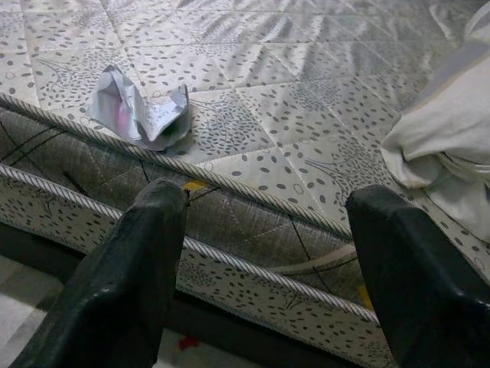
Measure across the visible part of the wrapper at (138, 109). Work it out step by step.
Physical size ≈ 8.3 cm
Edges: (92, 97), (191, 123)
Apparent size = √((191 - 92)² + (123 - 97)²) = 102 px
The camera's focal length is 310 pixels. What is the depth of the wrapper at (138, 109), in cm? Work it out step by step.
Depth = focal length × physical size / apparent size = 310 × 8.3 / 102 = 25.2 cm
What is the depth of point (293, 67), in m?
0.420
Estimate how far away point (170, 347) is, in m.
0.538
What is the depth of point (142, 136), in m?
0.254
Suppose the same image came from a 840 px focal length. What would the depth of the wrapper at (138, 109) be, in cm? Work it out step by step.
Depth = focal length × physical size / apparent size = 840 × 8.3 / 102 = 68.4 cm
